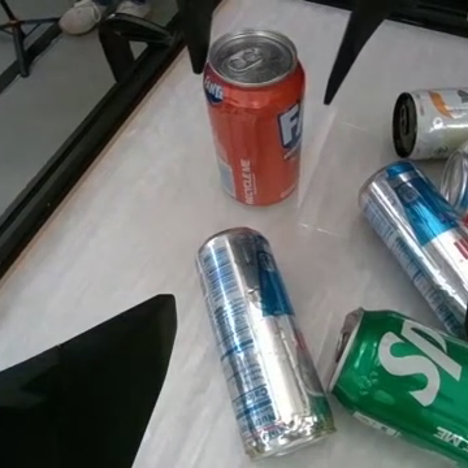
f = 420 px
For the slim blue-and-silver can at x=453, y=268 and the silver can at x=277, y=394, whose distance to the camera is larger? the slim blue-and-silver can
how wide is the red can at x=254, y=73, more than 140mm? no
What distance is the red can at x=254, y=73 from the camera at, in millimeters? It's 247mm away.
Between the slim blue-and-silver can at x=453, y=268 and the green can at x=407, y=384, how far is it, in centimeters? Looks like 8.8cm.
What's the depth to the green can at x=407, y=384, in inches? 8.4in or so.
